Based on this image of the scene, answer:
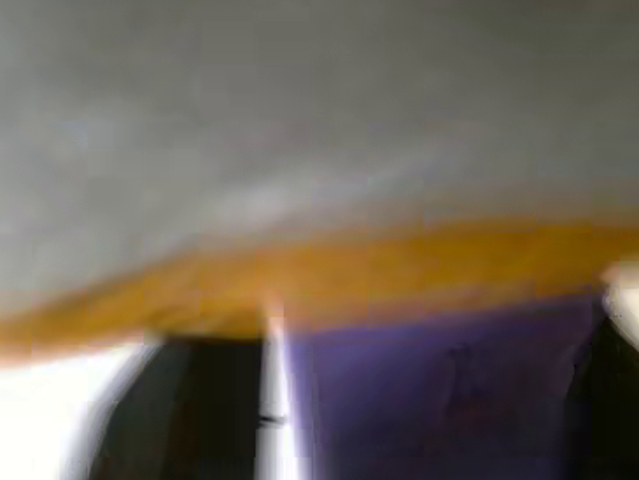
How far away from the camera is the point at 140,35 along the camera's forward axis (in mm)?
67

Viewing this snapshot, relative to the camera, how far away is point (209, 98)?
7.0 cm

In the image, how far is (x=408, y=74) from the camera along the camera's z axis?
0.228 ft

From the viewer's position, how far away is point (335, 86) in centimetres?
7.0

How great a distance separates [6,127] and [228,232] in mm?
26

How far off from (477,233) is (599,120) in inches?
0.70

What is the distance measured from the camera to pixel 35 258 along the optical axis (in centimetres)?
8.5

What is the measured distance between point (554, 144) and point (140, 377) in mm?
52

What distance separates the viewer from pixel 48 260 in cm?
8.5

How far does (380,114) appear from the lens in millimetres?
72

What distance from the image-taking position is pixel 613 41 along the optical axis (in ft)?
0.224

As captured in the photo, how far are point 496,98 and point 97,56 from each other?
41 millimetres

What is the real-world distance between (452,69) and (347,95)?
0.036ft

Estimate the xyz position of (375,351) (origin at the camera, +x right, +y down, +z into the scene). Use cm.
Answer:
(0.6, 1.2, 7.5)

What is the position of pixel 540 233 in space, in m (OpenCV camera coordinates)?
(0.024, -0.001, 0.077)

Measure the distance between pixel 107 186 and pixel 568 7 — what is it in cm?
5.2

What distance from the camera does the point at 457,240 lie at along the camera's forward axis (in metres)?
0.077

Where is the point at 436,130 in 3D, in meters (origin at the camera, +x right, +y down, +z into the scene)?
(0.012, -0.012, 0.073)
